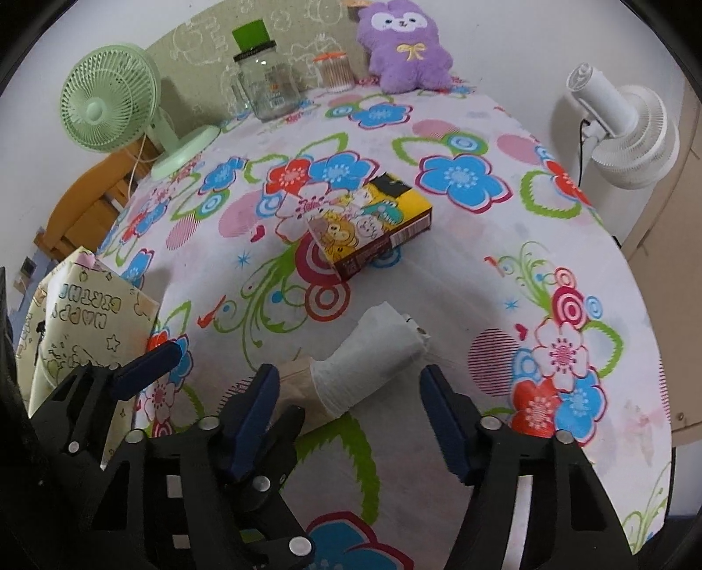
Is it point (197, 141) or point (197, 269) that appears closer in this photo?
point (197, 269)

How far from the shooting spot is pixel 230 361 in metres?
0.163

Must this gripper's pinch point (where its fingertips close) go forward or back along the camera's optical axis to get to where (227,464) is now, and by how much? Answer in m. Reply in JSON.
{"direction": "back", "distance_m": 0.067}

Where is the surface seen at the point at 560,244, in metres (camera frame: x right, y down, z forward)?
(0.152, -0.040, 0.146)

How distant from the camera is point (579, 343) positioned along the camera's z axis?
114mm

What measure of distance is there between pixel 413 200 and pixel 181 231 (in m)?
0.251

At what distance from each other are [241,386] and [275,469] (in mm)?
75

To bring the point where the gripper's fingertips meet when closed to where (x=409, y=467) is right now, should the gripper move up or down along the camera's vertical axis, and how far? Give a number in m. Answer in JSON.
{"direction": "down", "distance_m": 0.045}

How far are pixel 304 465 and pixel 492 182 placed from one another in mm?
244

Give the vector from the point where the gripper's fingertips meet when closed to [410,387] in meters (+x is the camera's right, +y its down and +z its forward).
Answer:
(0.031, 0.008, 0.002)

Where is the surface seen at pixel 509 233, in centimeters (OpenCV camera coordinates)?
(11.2, -4.7, 16.0)

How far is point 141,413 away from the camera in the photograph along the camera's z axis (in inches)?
6.21

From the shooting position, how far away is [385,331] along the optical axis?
0.125 m

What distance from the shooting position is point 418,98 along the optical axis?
0.301 metres

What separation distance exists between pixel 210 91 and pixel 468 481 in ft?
2.273

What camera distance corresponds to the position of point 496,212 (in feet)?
0.562

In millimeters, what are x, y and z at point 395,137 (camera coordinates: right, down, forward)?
(51, -175, 249)

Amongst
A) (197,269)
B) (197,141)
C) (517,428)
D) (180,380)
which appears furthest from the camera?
(197,141)

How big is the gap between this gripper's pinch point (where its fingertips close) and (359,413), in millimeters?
22

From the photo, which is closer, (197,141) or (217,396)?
(217,396)

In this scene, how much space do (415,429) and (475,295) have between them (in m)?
0.082

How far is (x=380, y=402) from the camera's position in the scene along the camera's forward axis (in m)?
0.131

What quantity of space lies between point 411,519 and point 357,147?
0.309 m

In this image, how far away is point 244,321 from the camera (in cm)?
17.5

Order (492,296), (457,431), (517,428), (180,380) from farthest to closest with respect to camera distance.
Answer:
(180,380) > (492,296) > (517,428) > (457,431)

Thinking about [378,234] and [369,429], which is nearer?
[369,429]

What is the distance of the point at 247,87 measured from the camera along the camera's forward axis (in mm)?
310
